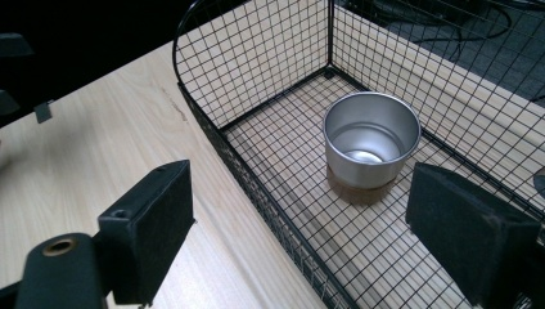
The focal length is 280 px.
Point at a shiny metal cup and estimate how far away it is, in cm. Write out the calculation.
Position in the image: (372, 124)
Edge pixels: (371, 93), (371, 188)
Size in the image = 188 − 93 = 95 px
Physical size ≈ 8.5 cm
Depth = focal length × physical size / size in the image = 280 × 8.5 / 95 = 25.1 cm
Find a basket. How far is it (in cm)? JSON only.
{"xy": [273, 57], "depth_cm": 42.2}
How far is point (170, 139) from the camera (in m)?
0.377
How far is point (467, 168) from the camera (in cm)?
29.0
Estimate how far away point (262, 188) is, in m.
0.198
